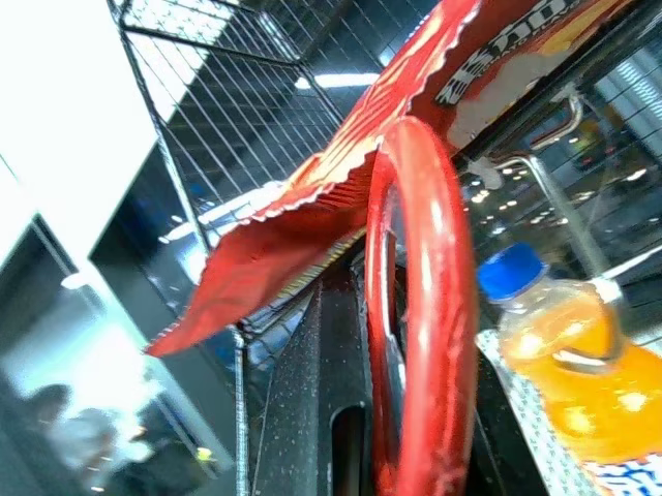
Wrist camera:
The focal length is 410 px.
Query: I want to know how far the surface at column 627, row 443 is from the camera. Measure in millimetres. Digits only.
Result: 158
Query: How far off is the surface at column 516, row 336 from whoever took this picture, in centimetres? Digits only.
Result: 18.5
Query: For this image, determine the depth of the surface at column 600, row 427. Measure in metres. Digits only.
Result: 0.163
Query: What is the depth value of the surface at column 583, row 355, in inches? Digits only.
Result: 6.6
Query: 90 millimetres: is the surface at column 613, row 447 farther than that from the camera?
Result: yes
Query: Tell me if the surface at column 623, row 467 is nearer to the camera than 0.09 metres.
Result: no
